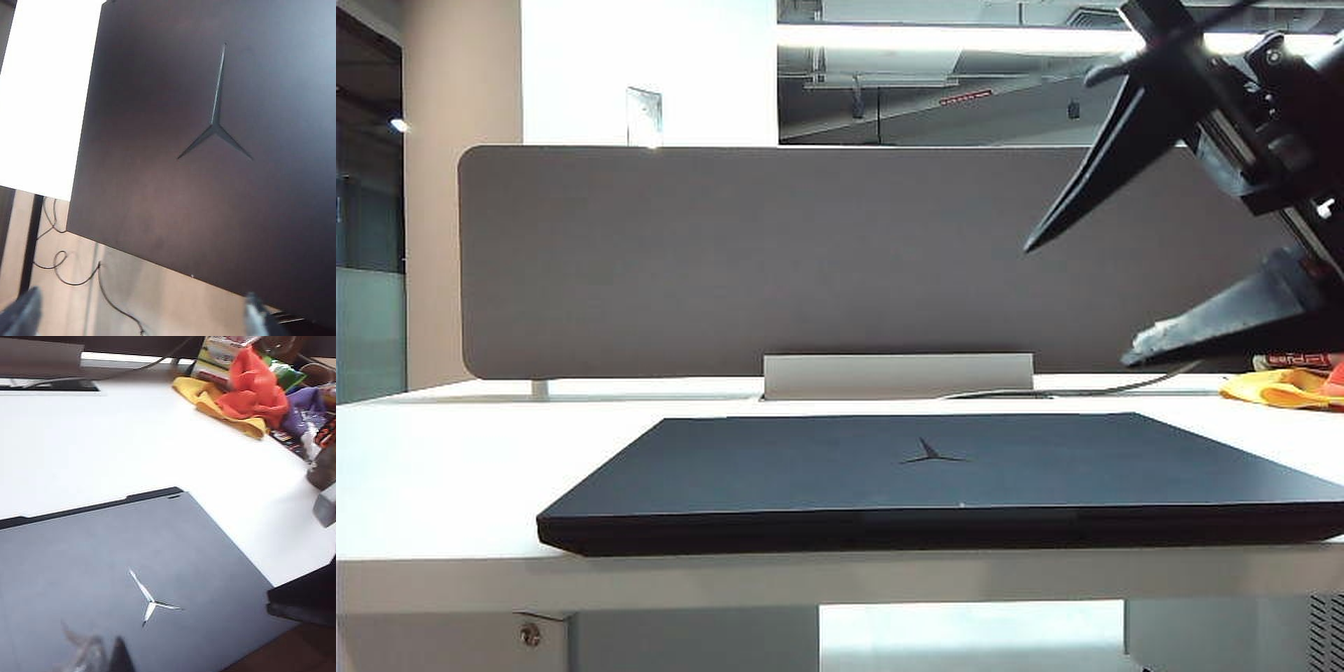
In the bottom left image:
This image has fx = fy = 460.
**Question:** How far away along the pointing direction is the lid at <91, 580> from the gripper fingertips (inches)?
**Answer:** 12.5 inches.

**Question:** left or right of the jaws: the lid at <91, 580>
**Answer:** Hmm, left.

